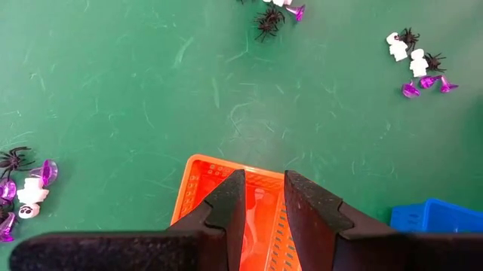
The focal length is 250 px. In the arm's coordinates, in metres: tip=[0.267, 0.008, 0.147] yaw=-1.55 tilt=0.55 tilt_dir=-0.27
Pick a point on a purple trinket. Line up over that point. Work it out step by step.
Purple trinket: at (410, 90)
Where the gripper would land: (229, 181)
Gap right in the image ≈ 0.225 m
Gap up in the image ≈ 0.109 m
Image right, in the arm's axes = (cos(yaw), sin(yaw)) = (cos(-1.55), sin(-1.55)) = (0.021, -1.000)
Image up, in the arm's axes = (-sin(yaw), cos(yaw)) = (1.000, 0.021)
Move = gap right × image right + gap up × image up = 0.225 × (0.021, -1.000) + 0.109 × (1.000, 0.021) = (0.114, -0.223) m
Goal = tip + move = (0.267, 0.008) + (0.114, -0.223) = (0.381, -0.215) m
Length of the move = √(0.114² + (-0.223)²) = 0.250 m
Already lined up (within 0.02 m)? 0.250 ≥ 0.02, so no
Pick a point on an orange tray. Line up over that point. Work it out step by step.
Orange tray: at (269, 254)
Where the gripper would land: (229, 181)
Gap right in the image ≈ 0.040 m
Gap up in the image ≈ -0.076 m
Image right, in the arm's axes = (cos(yaw), sin(yaw)) = (cos(-1.55), sin(-1.55)) = (0.021, -1.000)
Image up, in the arm's axes = (-sin(yaw), cos(yaw)) = (1.000, 0.021)
Move = gap right × image right + gap up × image up = 0.040 × (0.021, -1.000) + (-0.076) × (1.000, 0.021) = (-0.075, -0.042) m
Goal = tip + move = (0.267, 0.008) + (-0.075, -0.042) = (0.192, -0.034) m
Length of the move = √((-0.075)² + (-0.042)²) = 0.086 m
Already lined up (within 0.02 m)? 0.086 ≥ 0.02, so no
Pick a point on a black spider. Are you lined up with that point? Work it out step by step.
Black spider: at (12, 159)
Where the gripper would land: (229, 181)
Gap right in the image ≈ -0.202 m
Gap up in the image ≈ 0.020 m
Image right, in the arm's axes = (cos(yaw), sin(yaw)) = (cos(-1.55), sin(-1.55)) = (0.021, -1.000)
Image up, in the arm's axes = (-sin(yaw), cos(yaw)) = (1.000, 0.021)
Move = gap right × image right + gap up × image up = -0.202 × (0.021, -1.000) + 0.020 × (1.000, 0.021) = (0.016, 0.202) m
Goal = tip + move = (0.267, 0.008) + (0.016, 0.202) = (0.283, 0.210) m
Length of the move = √(0.016² + 0.202²) = 0.203 m
Lined up (within 0.02 m)? 0.203 ≥ 0.02, so no
